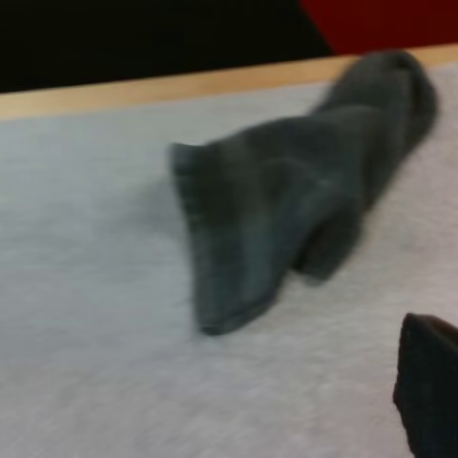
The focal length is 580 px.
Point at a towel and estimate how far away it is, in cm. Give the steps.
Position in the image: (296, 204)
Edge pixels: (189, 244), (429, 132)
Apparent size = sqrt((429 - 189)^2 + (244 - 132)^2) = 265 px
True size: about 20.9 cm
Distance = focal length * true size / apparent size = 580 * 20.9 / 265 = 45.7 cm
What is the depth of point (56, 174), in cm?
59.6
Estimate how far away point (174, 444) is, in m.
0.397
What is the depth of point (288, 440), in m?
0.372
